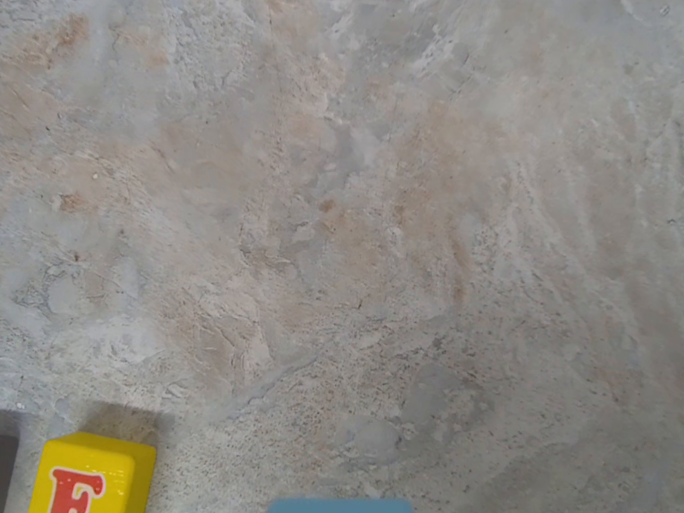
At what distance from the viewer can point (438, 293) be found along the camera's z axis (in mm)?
180

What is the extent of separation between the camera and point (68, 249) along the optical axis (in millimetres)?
183

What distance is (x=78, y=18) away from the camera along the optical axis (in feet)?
0.65

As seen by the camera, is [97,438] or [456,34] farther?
[456,34]

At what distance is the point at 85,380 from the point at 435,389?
0.12 meters

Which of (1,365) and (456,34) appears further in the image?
(456,34)

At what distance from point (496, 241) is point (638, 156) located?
0.06m

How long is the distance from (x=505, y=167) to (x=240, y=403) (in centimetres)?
12.5

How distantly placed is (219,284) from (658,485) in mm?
165

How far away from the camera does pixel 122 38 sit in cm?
19.7

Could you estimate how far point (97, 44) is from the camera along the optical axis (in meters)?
0.20

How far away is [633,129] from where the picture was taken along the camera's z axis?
7.50 inches

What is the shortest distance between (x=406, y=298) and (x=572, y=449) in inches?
2.90

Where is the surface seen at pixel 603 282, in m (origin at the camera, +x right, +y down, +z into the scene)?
(0.094, 0.009, 0.181)

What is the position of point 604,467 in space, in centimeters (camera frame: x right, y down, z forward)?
(8.9, 6.7, 17.0)

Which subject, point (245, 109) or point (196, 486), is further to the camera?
point (245, 109)

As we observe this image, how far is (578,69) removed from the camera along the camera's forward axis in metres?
0.20

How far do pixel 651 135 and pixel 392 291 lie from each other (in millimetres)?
114

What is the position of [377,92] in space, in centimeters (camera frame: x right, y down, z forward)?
(1.3, -5.8, 19.3)

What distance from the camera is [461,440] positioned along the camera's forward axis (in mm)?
172

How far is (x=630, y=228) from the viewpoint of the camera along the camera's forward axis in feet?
0.60
